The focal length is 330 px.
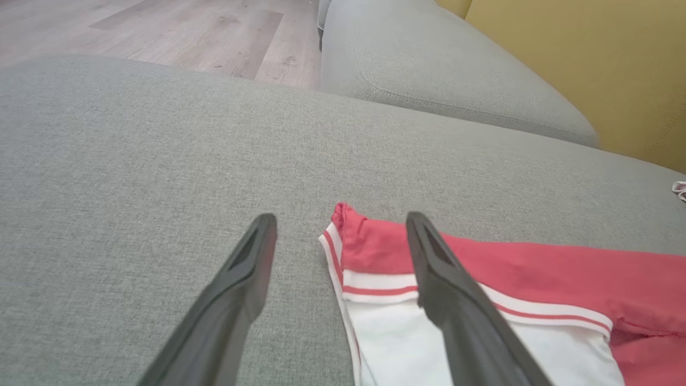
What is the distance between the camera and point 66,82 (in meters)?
0.312

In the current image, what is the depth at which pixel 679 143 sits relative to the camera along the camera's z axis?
0.627 m

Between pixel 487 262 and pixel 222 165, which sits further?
pixel 222 165

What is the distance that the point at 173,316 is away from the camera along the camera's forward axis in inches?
6.36

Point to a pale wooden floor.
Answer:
(111, 9)

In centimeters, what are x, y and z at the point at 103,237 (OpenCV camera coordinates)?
(-13.9, 2.6, 18.4)

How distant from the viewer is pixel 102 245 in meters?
0.181

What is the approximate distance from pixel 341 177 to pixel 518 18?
3.886ft

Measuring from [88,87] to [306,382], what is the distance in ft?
1.110

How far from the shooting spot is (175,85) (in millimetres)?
344

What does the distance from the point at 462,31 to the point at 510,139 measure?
0.680 meters

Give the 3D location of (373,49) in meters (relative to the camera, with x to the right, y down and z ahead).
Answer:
(0.065, -0.309, 0.705)

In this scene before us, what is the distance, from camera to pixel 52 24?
127.5 centimetres

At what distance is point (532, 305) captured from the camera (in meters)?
0.202

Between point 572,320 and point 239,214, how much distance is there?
0.719 ft

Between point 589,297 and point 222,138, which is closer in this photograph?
point 589,297

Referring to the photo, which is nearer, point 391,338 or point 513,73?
point 391,338

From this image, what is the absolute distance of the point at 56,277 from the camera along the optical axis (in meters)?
0.162
